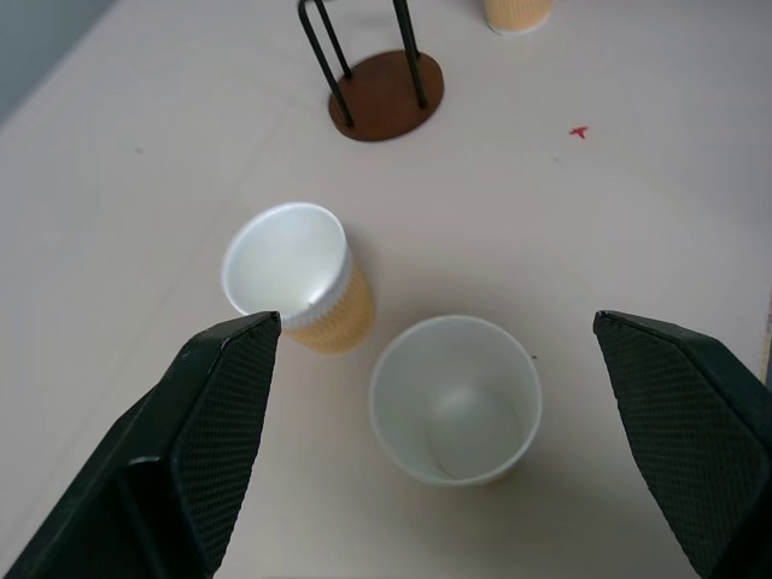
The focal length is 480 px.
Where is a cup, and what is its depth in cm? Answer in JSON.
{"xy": [454, 386], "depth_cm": 28.2}
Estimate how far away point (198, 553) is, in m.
0.064
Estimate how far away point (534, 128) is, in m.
0.357
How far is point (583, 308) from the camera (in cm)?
29.0
